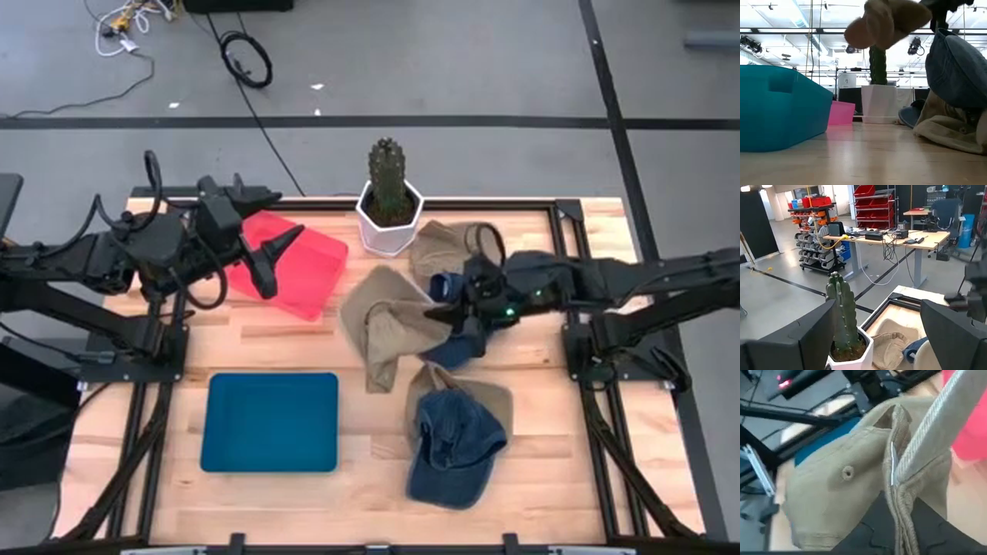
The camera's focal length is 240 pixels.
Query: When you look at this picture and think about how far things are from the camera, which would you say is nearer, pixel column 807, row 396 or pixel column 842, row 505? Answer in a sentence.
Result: It's pixel column 842, row 505.
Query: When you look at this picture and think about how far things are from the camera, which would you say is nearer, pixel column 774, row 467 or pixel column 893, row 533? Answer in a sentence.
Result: It's pixel column 893, row 533.
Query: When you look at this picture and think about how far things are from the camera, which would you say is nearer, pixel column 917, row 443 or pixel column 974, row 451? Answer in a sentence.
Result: It's pixel column 917, row 443.
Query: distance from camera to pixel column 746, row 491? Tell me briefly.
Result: Roughly 76.3 cm.
